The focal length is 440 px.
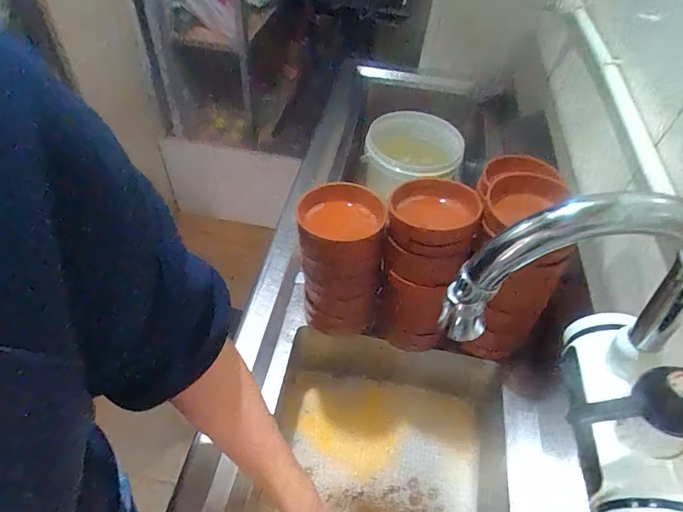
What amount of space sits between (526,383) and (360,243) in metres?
0.35

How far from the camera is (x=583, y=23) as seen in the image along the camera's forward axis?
0.72 metres

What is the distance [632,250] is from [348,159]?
0.76 meters

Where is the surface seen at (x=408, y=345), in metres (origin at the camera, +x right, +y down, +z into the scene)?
(0.100, 0.134, 0.657)

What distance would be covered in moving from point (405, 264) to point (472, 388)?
284 millimetres

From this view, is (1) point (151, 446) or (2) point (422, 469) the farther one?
(1) point (151, 446)

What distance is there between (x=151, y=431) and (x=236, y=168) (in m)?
0.76

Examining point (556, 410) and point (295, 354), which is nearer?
point (556, 410)

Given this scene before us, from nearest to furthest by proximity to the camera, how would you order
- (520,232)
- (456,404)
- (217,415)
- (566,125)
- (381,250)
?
(520,232) < (217,415) < (381,250) < (456,404) < (566,125)

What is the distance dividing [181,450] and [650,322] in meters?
1.22

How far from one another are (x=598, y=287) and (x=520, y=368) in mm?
167

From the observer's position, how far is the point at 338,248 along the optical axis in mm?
578

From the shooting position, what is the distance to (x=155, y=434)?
1189mm

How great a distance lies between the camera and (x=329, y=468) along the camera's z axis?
2.423 feet

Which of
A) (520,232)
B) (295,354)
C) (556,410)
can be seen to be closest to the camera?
(520,232)

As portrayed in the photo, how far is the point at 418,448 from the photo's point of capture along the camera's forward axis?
735mm

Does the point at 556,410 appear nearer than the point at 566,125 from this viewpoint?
Yes

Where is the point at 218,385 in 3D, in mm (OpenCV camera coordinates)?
(-109, 115, 389)

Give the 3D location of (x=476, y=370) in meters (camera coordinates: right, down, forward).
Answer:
(0.217, 0.183, 0.701)

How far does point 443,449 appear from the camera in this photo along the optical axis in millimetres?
727

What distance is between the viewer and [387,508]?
2.301ft

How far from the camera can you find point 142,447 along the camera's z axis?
3.927 feet

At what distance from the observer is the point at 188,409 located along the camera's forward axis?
0.39m
